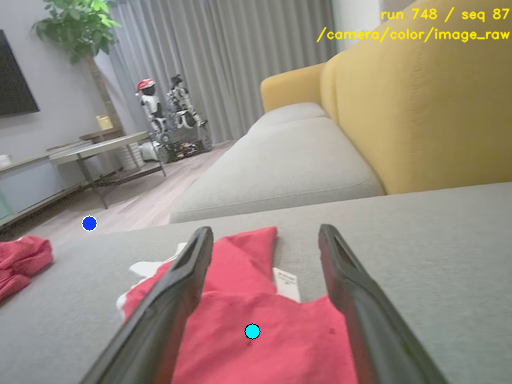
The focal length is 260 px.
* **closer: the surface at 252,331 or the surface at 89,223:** the surface at 252,331
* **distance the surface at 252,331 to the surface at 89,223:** 2.04 metres
